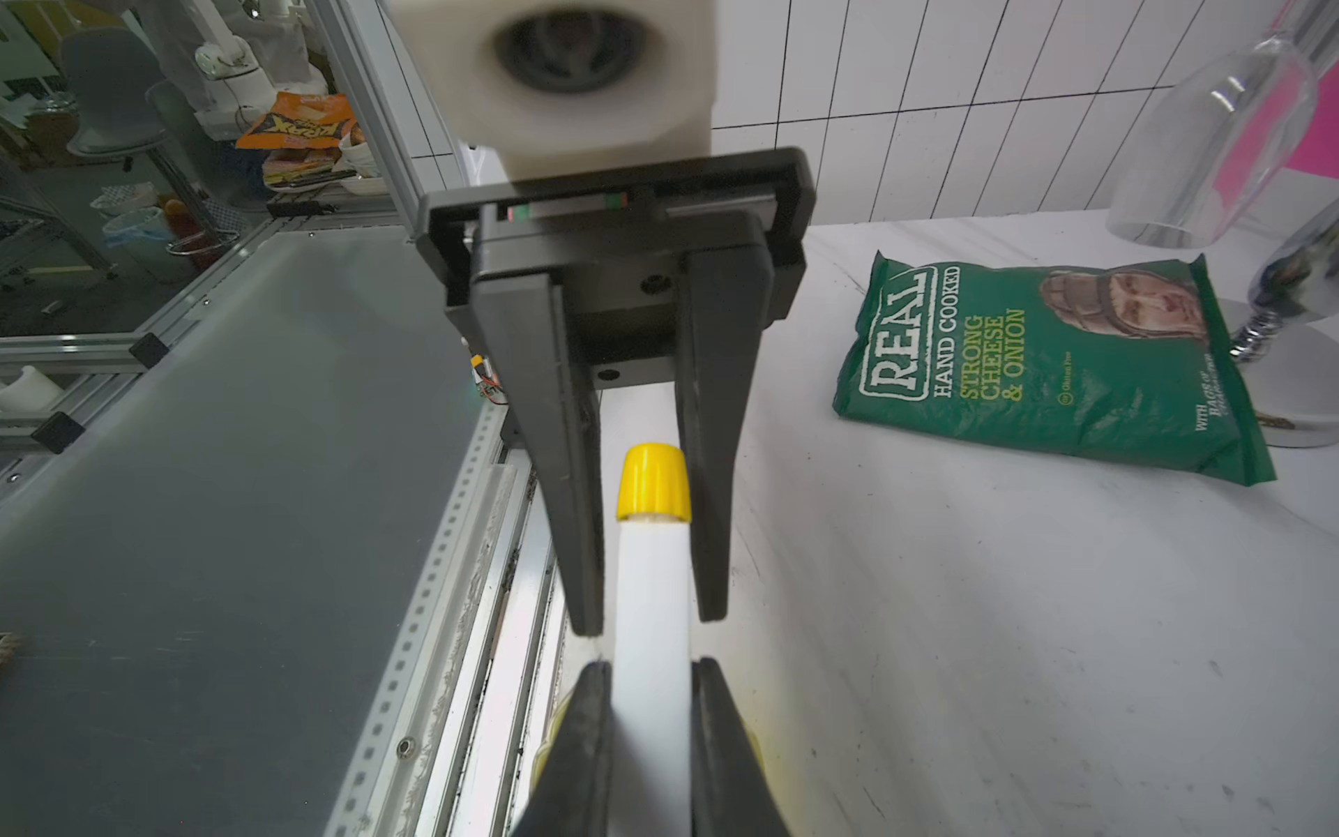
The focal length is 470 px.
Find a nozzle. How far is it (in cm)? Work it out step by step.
Location: (653, 482)
Edges: (653, 518), (656, 442)
Apparent size = sqrt((656 - 653)^2 + (518 - 442)^2) = 76 px
Physical size: about 1.5 cm
Distance from the camera = focal length * physical size / apparent size = 470 * 1.5 / 76 = 9.3 cm
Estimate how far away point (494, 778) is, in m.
0.250
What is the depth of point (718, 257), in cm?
10.6
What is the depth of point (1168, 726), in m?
0.238
